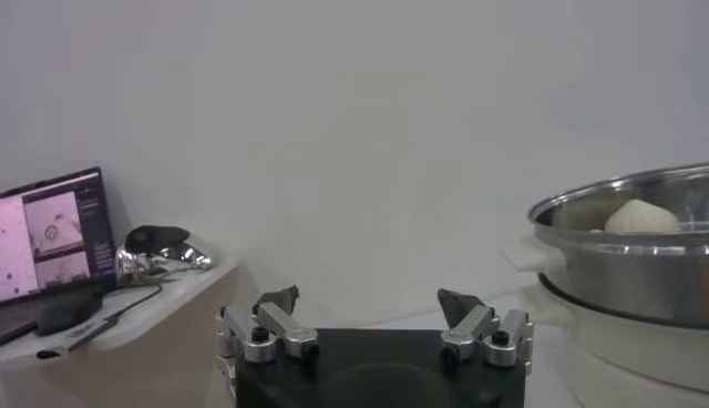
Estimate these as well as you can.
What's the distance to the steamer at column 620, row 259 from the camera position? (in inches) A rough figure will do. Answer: 11
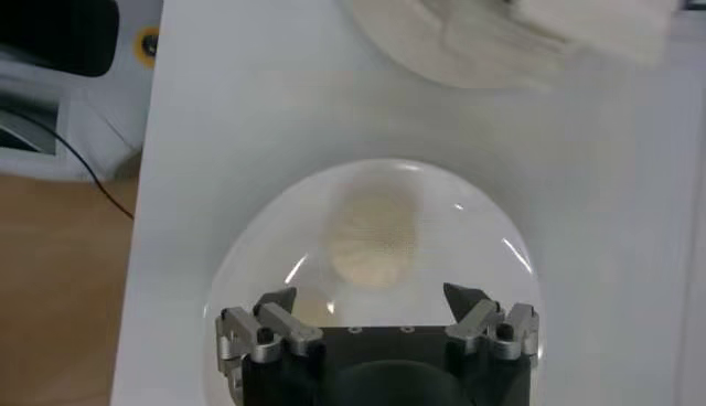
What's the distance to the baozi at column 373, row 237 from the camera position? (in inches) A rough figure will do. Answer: 13
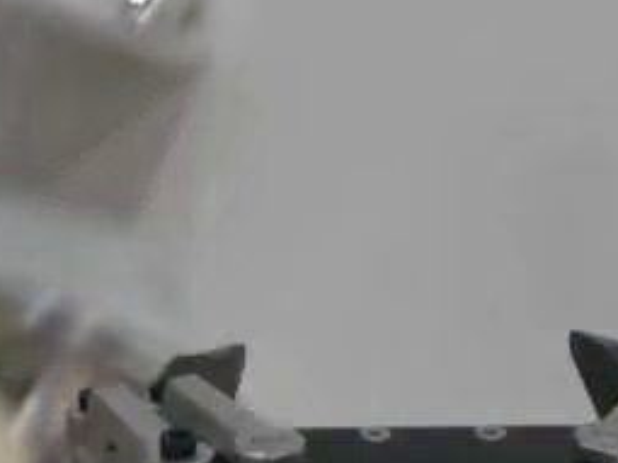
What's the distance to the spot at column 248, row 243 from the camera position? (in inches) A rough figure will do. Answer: 31
